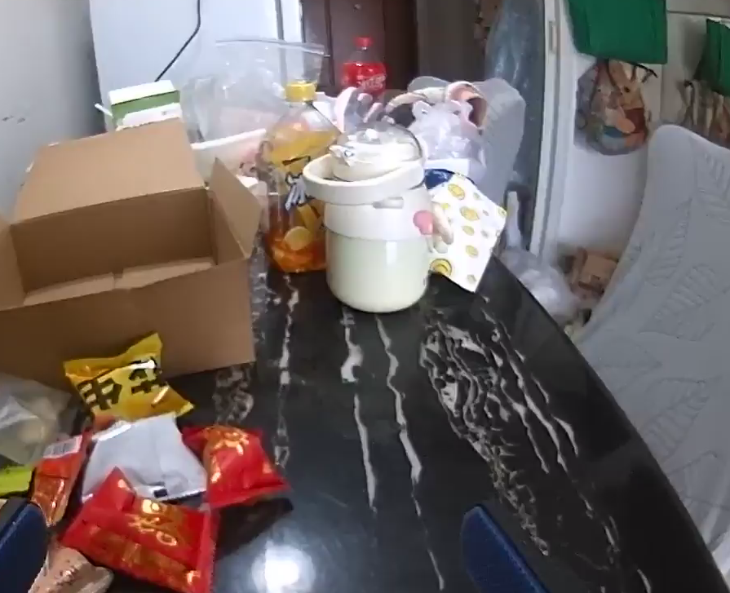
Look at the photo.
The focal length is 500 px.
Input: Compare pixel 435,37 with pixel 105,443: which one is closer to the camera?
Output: Pixel 105,443.
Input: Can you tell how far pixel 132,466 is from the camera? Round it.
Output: 10 in.
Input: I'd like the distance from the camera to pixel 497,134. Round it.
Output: 27 in.
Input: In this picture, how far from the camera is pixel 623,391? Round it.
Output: 24 in.
